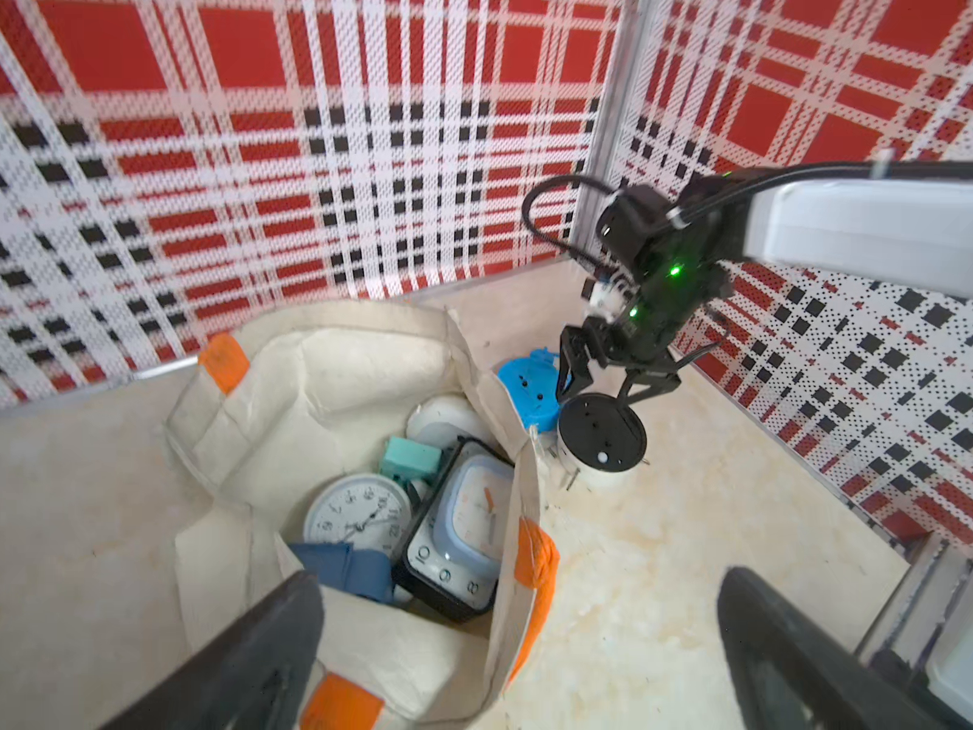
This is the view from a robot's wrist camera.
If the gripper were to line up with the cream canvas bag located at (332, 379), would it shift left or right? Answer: Left
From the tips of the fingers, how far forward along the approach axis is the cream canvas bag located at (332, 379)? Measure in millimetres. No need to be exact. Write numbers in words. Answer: Three hundred one millimetres
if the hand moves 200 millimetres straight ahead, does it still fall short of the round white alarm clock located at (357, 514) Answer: Yes
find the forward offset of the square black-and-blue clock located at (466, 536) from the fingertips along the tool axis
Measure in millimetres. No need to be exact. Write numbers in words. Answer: One hundred ninety millimetres
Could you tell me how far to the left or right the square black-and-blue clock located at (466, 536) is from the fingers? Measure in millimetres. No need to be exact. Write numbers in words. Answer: Forty-four millimetres left
